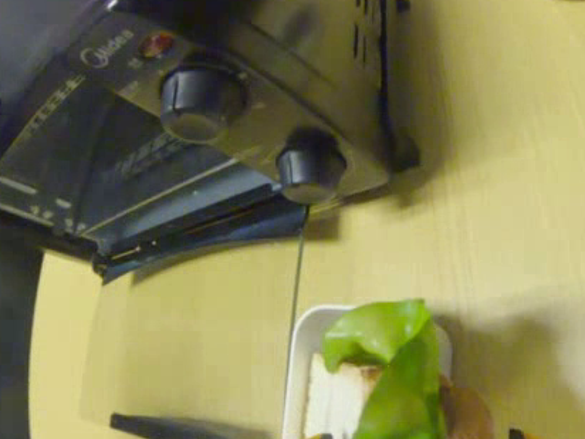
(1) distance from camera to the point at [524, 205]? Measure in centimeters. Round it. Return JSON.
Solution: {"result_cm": 22}
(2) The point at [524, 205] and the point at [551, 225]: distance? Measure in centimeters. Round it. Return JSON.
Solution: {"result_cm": 2}
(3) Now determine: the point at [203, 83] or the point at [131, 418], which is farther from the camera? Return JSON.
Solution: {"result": "point at [131, 418]"}
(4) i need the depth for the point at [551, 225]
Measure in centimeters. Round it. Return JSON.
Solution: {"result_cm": 21}
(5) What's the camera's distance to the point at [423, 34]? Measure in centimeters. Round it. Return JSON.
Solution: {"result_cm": 33}
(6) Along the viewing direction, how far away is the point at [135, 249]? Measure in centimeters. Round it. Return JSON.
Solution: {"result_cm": 41}
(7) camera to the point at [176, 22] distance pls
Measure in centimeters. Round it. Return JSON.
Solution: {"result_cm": 16}
